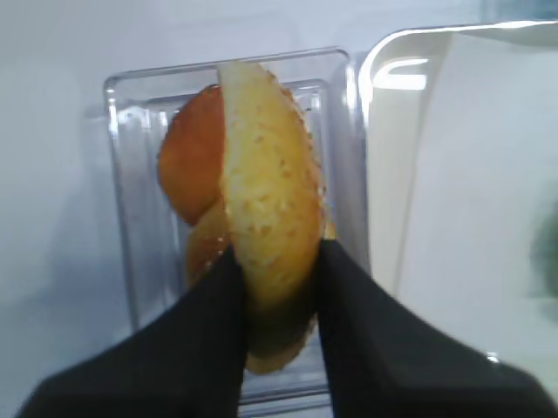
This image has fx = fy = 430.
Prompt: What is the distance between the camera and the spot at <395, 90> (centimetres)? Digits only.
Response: 28

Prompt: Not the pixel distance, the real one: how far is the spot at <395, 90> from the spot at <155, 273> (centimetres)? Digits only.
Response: 20

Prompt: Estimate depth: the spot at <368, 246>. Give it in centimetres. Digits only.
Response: 26

